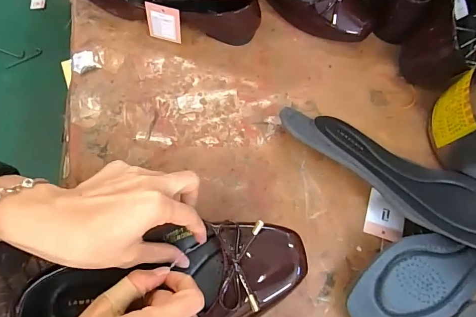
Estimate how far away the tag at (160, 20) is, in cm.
42.1
